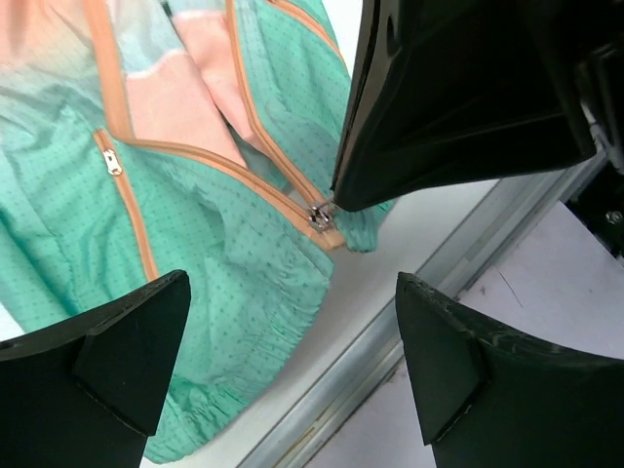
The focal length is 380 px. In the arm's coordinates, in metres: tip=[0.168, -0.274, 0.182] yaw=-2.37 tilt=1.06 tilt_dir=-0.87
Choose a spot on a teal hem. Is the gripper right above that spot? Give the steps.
Teal hem: pixel (244, 322)
Going straight down, the gripper lands at: (288, 282)
Gap right in the image ≈ -0.020 m
Gap up in the image ≈ -0.019 m
Image right, in the arm's axes = (cos(yaw), sin(yaw)) = (cos(-2.37), sin(-2.37)) = (-0.717, -0.697)
Image up, in the arm's axes = (-sin(yaw), cos(yaw)) = (0.697, -0.717)
Move = gap right × image right + gap up × image up = -0.020 × (-0.717, -0.697) + (-0.019) × (0.697, -0.717) = (0.001, 0.028) m
New position = tip + move = (0.168, -0.274) + (0.001, 0.028) = (0.169, -0.246) m
Distance to move = √(0.001² + 0.028²) = 0.028 m
Lined up (within 0.02 m)? 0.028 ≥ 0.02, so no
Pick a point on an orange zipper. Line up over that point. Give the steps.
Orange zipper: pixel (115, 164)
Going straight down, the gripper lands at: (288, 282)
Gap right in the image ≈ -0.133 m
Gap up in the image ≈ 0.103 m
Image right, in the arm's axes = (cos(yaw), sin(yaw)) = (cos(-2.37), sin(-2.37)) = (-0.717, -0.697)
Image up, in the arm's axes = (-sin(yaw), cos(yaw)) = (0.697, -0.717)
Move = gap right × image right + gap up × image up = -0.133 × (-0.717, -0.697) + 0.103 × (0.697, -0.717) = (0.167, 0.019) m
New position = tip + move = (0.168, -0.274) + (0.167, 0.019) = (0.335, -0.255) m
Distance to move = √(0.167² + 0.019²) = 0.168 m
Lined up before the move (within 0.02 m)? 0.168 ≥ 0.02, so no
